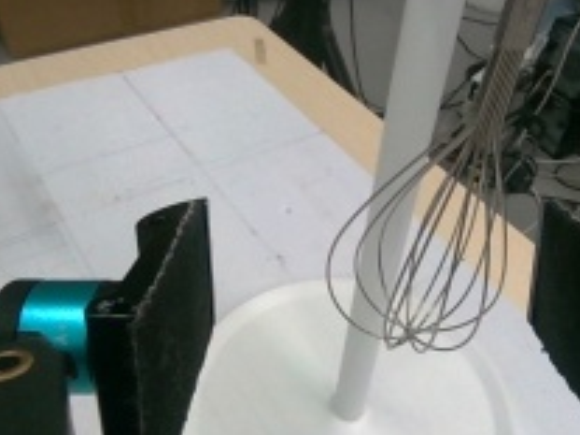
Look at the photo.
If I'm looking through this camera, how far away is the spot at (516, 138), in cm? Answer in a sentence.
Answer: From the lens, the spot at (516, 138) is about 170.2 cm away.
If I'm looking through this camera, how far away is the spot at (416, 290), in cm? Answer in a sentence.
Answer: From the lens, the spot at (416, 290) is about 45.1 cm away.
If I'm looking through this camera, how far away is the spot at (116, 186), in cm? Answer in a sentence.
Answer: From the lens, the spot at (116, 186) is about 52.4 cm away.
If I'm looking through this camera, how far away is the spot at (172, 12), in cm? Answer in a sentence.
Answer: From the lens, the spot at (172, 12) is about 204.5 cm away.
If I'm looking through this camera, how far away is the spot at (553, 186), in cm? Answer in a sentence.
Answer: From the lens, the spot at (553, 186) is about 161.4 cm away.
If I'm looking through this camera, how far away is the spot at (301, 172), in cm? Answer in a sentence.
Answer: From the lens, the spot at (301, 172) is about 55.4 cm away.
